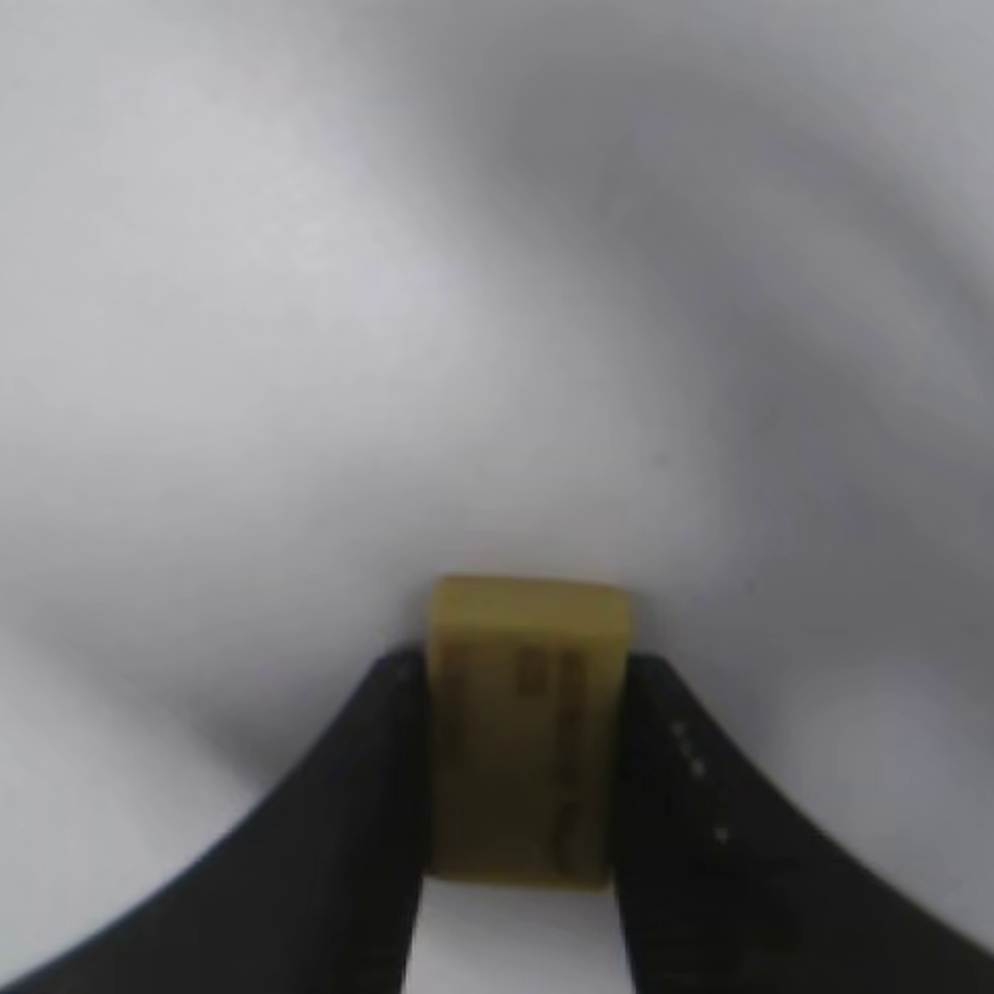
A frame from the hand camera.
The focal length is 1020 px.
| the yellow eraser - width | 2.0 cm. |
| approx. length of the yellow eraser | 3.5 cm. |
